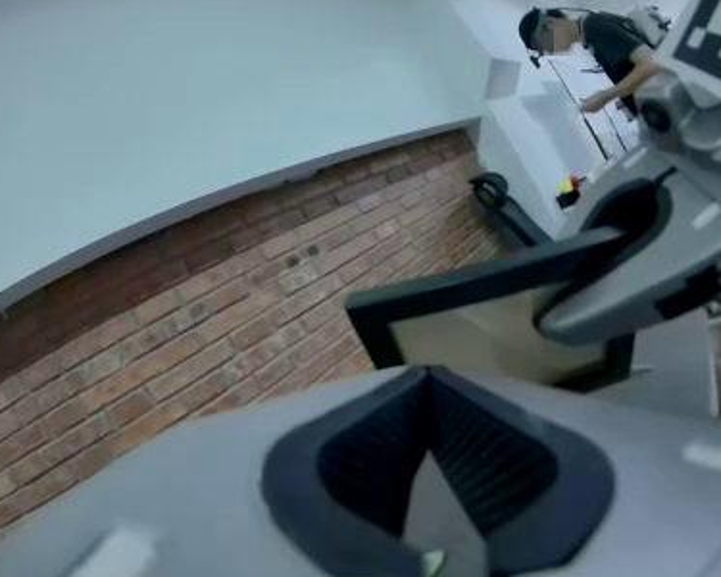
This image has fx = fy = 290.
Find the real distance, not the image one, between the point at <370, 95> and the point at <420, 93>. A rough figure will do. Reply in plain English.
~27 centimetres
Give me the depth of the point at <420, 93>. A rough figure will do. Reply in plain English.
I'd say 101 centimetres.
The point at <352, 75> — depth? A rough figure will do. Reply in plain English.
Around 87 centimetres.
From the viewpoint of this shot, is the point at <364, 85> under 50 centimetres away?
No.
